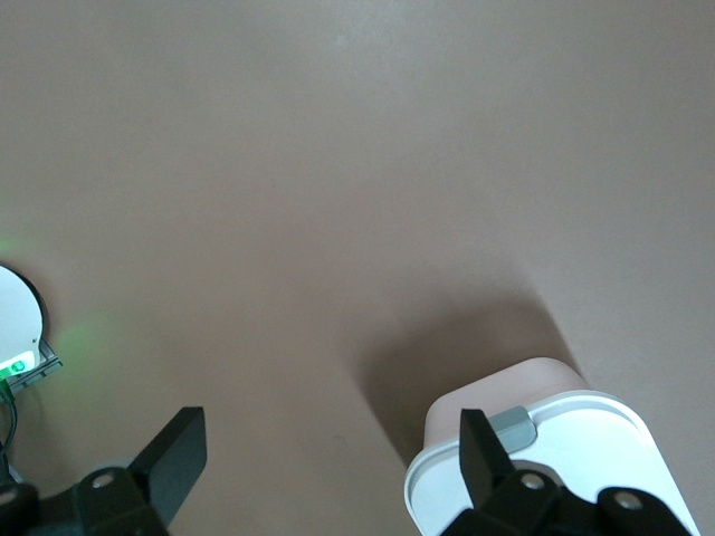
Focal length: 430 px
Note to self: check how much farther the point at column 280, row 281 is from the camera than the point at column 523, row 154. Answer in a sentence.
Relative to the point at column 523, row 154, the point at column 280, row 281 is further back by 3.0 in.

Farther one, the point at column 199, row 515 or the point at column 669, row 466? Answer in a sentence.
Of the point at column 199, row 515 and the point at column 669, row 466, the one sitting further away is the point at column 199, row 515.

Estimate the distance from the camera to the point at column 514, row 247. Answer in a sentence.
The point at column 514, row 247 lies at roughly 19.5 in from the camera.

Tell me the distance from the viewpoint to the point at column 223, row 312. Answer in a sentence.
Seen from the camera, the point at column 223, row 312 lies at a depth of 22.3 in.

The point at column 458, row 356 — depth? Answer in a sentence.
The estimated depth of the point at column 458, row 356 from the camera is 21.1 in.

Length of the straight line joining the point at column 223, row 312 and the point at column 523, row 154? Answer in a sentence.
From the point at column 223, row 312 to the point at column 523, row 154 it is 16.2 in.

